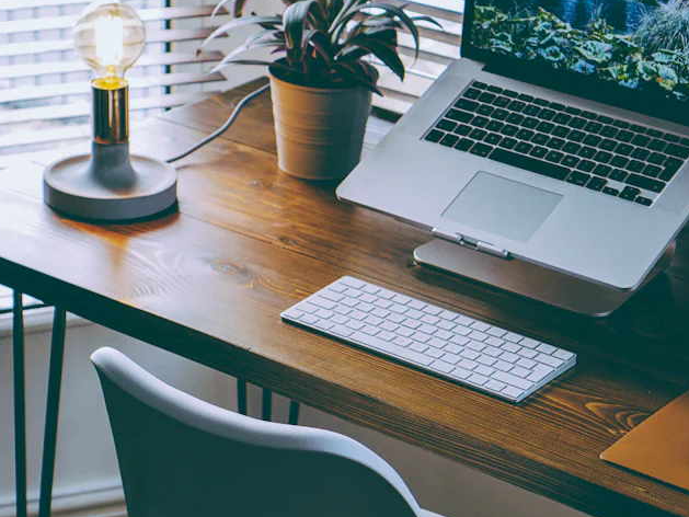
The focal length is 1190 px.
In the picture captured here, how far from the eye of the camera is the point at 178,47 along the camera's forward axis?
6.56 ft

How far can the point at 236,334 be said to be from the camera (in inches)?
47.5

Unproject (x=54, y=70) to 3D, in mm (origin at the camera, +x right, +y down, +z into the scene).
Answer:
(-455, -295, 1869)

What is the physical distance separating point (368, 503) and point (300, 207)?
673mm

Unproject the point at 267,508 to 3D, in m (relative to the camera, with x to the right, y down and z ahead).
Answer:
(-0.06, 0.20, 0.94)

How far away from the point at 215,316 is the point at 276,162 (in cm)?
44

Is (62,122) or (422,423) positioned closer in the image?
(422,423)

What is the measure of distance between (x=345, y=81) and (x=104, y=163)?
33 centimetres

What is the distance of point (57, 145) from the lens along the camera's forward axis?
1.93m

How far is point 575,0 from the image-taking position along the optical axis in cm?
140

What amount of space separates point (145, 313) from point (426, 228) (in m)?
0.34

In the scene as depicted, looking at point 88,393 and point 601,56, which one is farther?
point 88,393

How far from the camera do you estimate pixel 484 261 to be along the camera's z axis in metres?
1.39

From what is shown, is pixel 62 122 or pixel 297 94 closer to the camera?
pixel 297 94

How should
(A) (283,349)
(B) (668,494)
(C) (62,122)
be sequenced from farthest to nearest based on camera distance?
(C) (62,122)
(A) (283,349)
(B) (668,494)

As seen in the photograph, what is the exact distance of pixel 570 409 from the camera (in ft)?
3.66

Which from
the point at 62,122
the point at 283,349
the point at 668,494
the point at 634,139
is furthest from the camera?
the point at 62,122

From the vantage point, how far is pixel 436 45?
1.87 m

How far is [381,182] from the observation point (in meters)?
1.42

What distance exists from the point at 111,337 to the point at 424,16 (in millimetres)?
820

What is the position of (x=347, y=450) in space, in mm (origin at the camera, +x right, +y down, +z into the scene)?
(2, 141, 870)

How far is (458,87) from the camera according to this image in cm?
150

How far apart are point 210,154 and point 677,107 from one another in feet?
2.07
